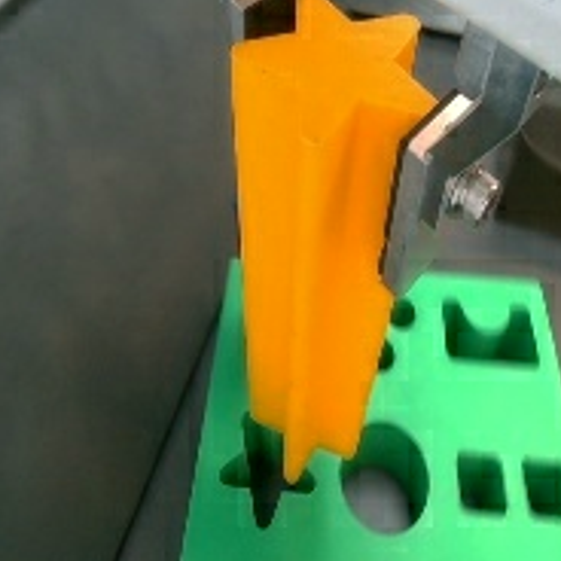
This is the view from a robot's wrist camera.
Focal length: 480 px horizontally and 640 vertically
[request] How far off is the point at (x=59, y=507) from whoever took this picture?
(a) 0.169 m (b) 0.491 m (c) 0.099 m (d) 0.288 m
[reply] (d) 0.288 m
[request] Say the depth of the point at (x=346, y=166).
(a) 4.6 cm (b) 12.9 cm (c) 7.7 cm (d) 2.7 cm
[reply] (b) 12.9 cm
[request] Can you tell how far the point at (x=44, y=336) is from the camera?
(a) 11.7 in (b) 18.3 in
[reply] (a) 11.7 in
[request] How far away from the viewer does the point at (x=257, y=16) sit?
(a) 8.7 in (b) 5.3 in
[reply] (b) 5.3 in
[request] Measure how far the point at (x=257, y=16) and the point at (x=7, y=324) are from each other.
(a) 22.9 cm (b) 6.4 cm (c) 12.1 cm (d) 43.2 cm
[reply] (a) 22.9 cm
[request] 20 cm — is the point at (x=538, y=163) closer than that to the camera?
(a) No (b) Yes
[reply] (a) No
